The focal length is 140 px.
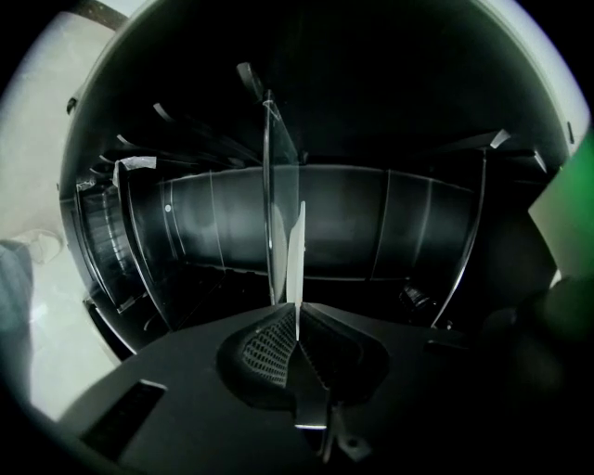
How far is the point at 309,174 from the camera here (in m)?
0.287

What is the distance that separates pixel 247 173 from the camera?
304mm

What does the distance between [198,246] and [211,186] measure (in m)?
0.198

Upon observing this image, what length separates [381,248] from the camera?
0.317m

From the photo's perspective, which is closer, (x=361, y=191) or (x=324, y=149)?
(x=324, y=149)

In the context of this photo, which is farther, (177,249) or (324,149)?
(177,249)

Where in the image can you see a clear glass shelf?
(272, 176)

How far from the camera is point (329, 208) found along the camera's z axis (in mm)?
305

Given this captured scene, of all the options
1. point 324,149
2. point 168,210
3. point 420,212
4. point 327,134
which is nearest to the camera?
point 327,134

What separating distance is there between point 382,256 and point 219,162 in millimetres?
436

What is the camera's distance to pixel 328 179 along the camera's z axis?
0.286 meters

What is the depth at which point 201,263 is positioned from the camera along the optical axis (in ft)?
1.344

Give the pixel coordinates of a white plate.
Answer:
[298, 250]

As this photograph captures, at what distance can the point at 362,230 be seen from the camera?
0.311 m

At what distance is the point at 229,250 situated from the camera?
1.240 ft

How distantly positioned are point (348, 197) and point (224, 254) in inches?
14.58

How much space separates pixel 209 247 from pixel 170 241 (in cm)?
15.7

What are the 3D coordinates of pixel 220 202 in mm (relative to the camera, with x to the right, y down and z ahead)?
(-203, -90, 336)

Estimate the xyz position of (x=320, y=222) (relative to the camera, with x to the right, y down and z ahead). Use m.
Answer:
(0.053, -0.034, 0.318)
